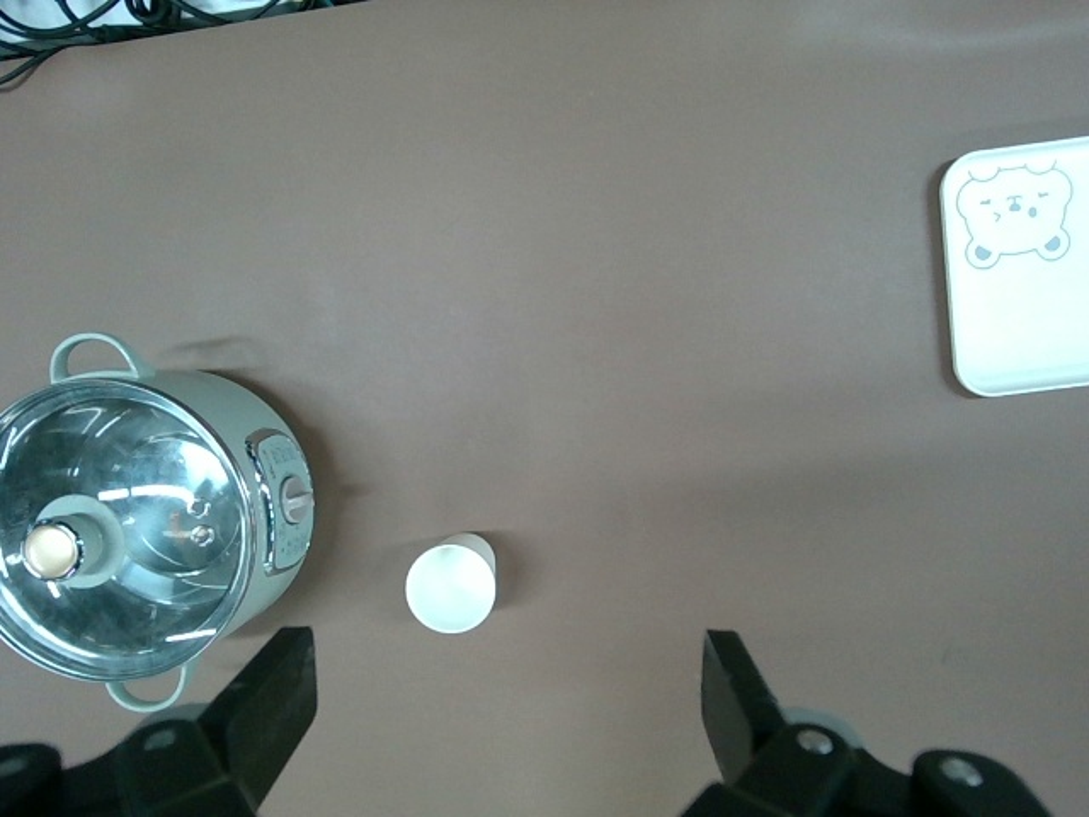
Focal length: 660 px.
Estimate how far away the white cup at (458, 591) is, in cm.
56.1
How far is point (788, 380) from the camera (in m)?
0.614
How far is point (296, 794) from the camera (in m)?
0.661
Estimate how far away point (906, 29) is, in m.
0.588
